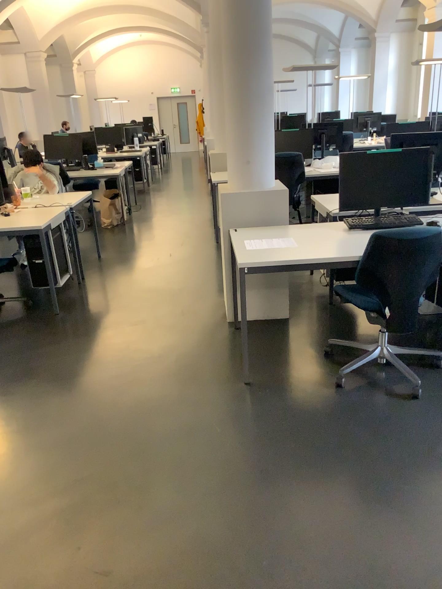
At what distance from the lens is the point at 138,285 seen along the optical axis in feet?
14.8

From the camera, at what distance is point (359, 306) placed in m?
2.72

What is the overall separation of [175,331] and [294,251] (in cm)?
122

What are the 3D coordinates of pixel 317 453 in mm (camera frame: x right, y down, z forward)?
(440, 744, 2211)

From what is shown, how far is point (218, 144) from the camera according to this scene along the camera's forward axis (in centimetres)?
341

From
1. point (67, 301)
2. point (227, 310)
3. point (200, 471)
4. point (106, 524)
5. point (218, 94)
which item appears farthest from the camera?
point (67, 301)

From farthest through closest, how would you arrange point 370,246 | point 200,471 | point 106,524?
1. point 370,246
2. point 200,471
3. point 106,524

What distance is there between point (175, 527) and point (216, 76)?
268 centimetres

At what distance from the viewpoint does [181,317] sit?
377 centimetres

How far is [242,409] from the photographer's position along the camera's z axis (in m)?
2.58

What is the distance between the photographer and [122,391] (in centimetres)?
281

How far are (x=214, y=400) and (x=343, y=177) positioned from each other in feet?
5.32

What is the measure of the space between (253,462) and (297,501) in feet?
0.94

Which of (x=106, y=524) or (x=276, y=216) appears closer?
(x=106, y=524)

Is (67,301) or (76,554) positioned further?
(67,301)

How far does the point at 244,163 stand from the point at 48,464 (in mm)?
2239

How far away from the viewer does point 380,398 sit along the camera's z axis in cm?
260

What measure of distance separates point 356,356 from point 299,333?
0.52 m

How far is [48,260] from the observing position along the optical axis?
401 centimetres

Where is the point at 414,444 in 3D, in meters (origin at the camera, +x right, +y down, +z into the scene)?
(0.88, 0.71, 2.23)

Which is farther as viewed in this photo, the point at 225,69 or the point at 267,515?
the point at 225,69

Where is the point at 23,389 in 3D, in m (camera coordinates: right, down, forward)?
(-1.16, 0.60, 2.90)

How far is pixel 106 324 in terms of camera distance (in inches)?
147
